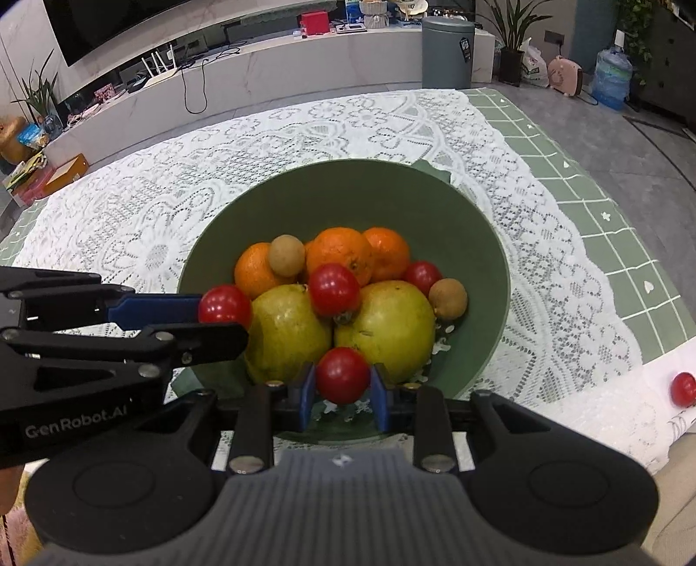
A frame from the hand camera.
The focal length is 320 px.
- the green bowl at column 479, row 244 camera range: 19 centimetres
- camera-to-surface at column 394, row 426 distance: 9 centimetres
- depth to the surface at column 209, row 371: 16 centimetres
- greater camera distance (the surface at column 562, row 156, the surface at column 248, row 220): the surface at column 562, row 156
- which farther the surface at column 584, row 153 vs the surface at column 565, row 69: the surface at column 565, row 69
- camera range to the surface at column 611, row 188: 91 centimetres
